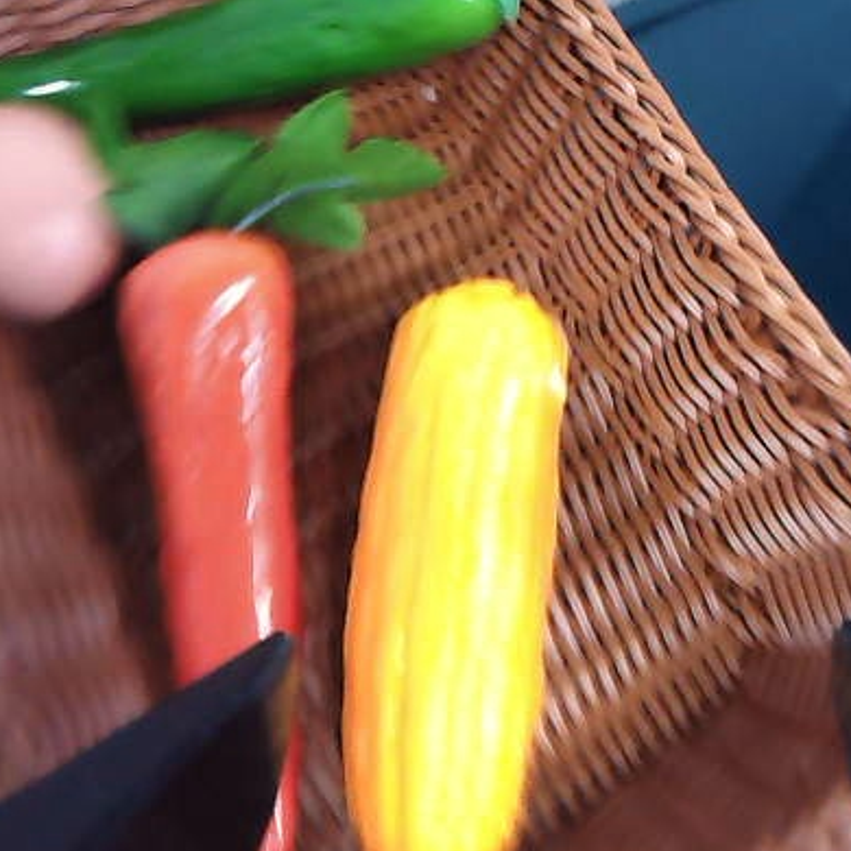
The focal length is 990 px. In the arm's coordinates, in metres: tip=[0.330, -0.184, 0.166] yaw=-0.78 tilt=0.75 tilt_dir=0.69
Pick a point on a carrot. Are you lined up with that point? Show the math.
Carrot: at (214, 448)
Where the gripper would land, going straight down: (532, 724)
Error right in the image ≈ -0.073 m
Error up in the image ≈ 0.059 m
Image right, in the arm's axes = (cos(yaw), sin(yaw)) = (cos(-0.78), sin(-0.78)) = (0.711, -0.703)
Image up, in the arm's axes = (-sin(yaw), cos(yaw)) = (0.703, 0.711)
Move = error right × image right + error up × image up = -0.073 × (0.711, -0.703) + 0.059 × (0.703, 0.711) = (-0.010, 0.093) m
New position = tip + move = (0.330, -0.184) + (-0.010, 0.093) = (0.320, -0.091) m
Distance to move = √((-0.010)² + 0.093²) = 0.094 m
Lined up (within 0.02 m)? 0.094 ≥ 0.02, so no
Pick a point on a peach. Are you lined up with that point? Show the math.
Peach: at (14, 208)
Where the gripper would land, going straight down: (532, 724)
Error right in the image ≈ -0.122 m
Error up in the image ≈ 0.114 m
Image right, in the arm's axes = (cos(yaw), sin(yaw)) = (cos(-0.78), sin(-0.78)) = (0.711, -0.703)
Image up, in the arm's axes = (-sin(yaw), cos(yaw)) = (0.703, 0.711)
Move = error right × image right + error up × image up = -0.122 × (0.711, -0.703) + 0.114 × (0.703, 0.711) = (-0.007, 0.167) m
New position = tip + move = (0.330, -0.184) + (-0.007, 0.167) = (0.323, -0.017) m
Distance to move = √((-0.007)² + 0.167²) = 0.167 m
Lined up (within 0.02 m)? 0.167 ≥ 0.02, so no
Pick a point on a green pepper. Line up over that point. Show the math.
Green pepper: at (249, 33)
Where the gripper would land, going straight down: (532, 724)
Error right in the image ≈ -0.075 m
Error up in the image ≈ 0.169 m
Image right, in the arm's axes = (cos(yaw), sin(yaw)) = (cos(-0.78), sin(-0.78)) = (0.711, -0.703)
Image up, in the arm's axes = (-sin(yaw), cos(yaw)) = (0.703, 0.711)
Move = error right × image right + error up × image up = -0.075 × (0.711, -0.703) + 0.169 × (0.703, 0.711) = (0.065, 0.173) m
New position = tip + move = (0.330, -0.184) + (0.065, 0.173) = (0.395, -0.011) m
Distance to move = √(0.065² + 0.173²) = 0.185 m
Lined up before the move (within 0.02 m)? 0.185 ≥ 0.02, so no
